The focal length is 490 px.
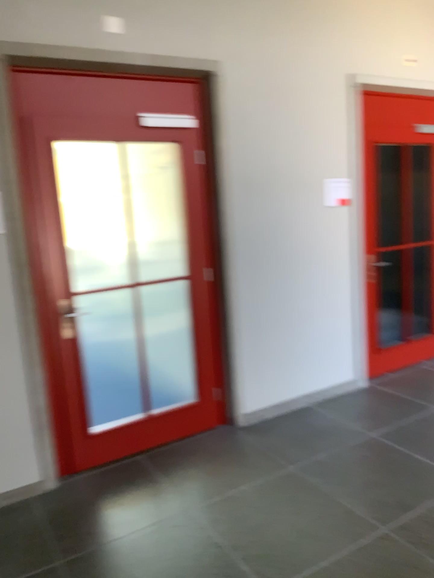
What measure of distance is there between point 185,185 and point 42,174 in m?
0.89

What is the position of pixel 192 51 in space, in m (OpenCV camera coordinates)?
(-0.15, -1.43, 3.02)

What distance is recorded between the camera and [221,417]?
348 cm

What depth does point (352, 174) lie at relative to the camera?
3.80 meters

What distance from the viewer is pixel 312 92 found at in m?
3.53

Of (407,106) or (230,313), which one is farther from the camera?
(407,106)

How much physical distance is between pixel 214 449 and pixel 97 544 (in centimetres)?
101

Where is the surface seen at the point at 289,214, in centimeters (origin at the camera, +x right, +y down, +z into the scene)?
(53, -50, 354)

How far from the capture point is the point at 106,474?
293cm

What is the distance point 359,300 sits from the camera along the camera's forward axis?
398 centimetres

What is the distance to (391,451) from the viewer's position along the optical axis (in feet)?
9.84

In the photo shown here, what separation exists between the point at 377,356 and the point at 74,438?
259cm

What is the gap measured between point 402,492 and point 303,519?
59cm

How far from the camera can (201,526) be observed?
2.41 m

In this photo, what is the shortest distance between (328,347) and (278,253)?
919 mm

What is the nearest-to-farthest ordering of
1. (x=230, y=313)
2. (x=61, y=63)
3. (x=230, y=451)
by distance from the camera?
(x=61, y=63), (x=230, y=451), (x=230, y=313)

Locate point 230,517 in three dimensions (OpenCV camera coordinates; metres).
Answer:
(0.07, 1.19, 2.46)

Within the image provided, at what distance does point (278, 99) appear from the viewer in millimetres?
3389

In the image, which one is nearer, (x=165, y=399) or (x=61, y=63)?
(x=61, y=63)

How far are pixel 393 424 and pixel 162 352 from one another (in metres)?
1.66

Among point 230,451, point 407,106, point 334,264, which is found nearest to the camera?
point 230,451

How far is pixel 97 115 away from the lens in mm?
2848

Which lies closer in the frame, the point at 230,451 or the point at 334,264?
the point at 230,451
